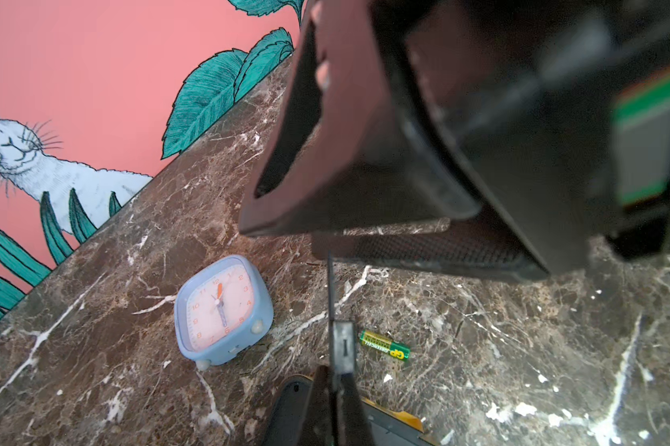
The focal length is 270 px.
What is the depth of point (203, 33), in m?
0.442
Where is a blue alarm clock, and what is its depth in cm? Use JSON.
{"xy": [224, 310], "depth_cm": 27.6}
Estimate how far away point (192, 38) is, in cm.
43.4
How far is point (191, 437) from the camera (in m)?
0.263
